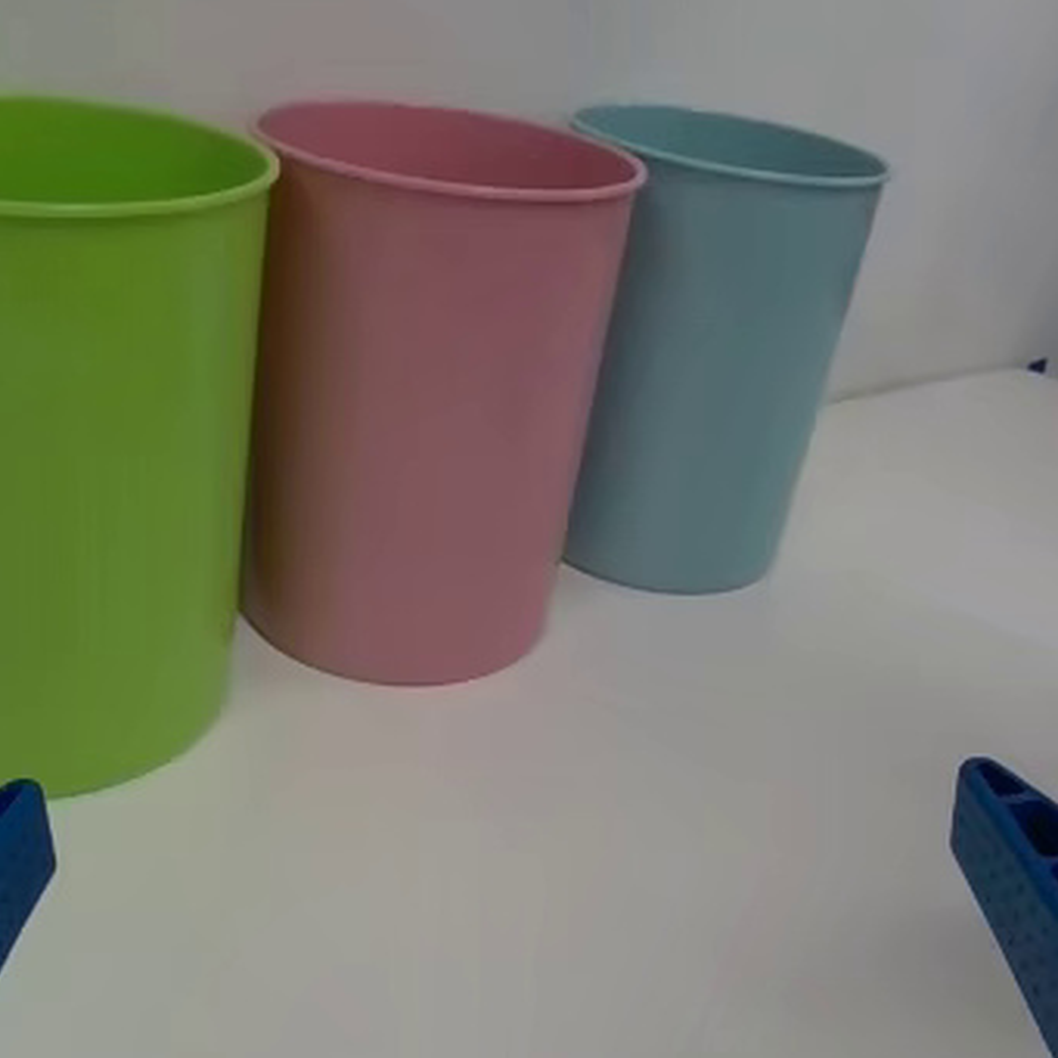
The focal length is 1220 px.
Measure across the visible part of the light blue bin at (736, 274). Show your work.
True size ≈ 26.0 cm
Opposite edges: (721, 589), (731, 117)
Size in the image = √((731 - 721)² + (589 - 117)²) = 472 px
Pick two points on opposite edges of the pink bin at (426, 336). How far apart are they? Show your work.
True size ≈ 26.8 cm
Opposite edges: (436, 679), (452, 112)
Size in the image = √((452 - 436)² + (679 - 112)²) = 567 px
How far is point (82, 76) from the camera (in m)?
0.51
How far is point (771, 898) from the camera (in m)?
0.45
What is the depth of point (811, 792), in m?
0.51
